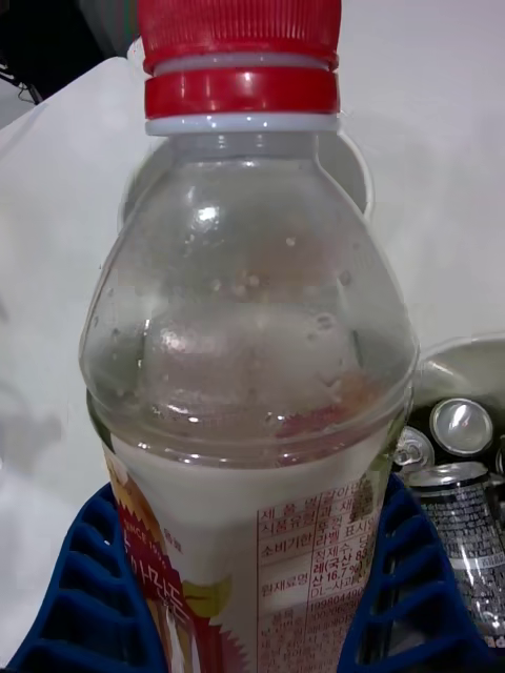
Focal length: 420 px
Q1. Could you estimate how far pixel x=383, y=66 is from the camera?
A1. 63.8 centimetres.

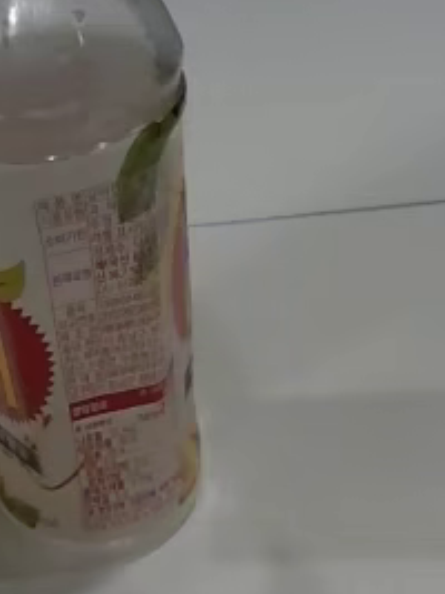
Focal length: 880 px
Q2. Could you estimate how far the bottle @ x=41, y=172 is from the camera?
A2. 18.0 centimetres.

